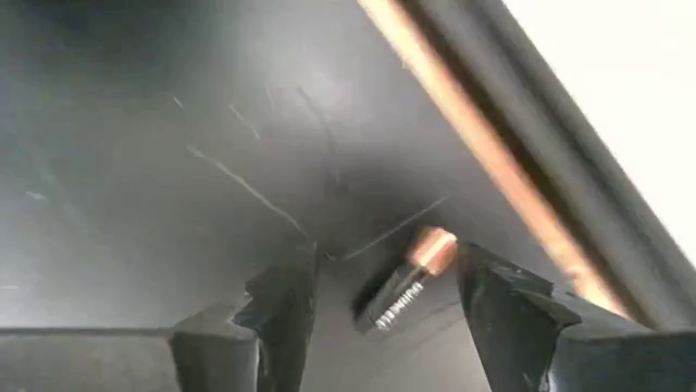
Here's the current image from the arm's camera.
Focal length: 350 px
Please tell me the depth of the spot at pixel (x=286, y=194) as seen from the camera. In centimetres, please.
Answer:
12.0 centimetres
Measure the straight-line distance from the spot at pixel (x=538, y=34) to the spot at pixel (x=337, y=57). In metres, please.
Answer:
0.062 metres
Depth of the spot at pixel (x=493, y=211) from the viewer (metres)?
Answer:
0.119 metres
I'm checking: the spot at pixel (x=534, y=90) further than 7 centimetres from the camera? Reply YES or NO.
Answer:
YES
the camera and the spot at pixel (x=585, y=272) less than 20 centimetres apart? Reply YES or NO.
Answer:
YES
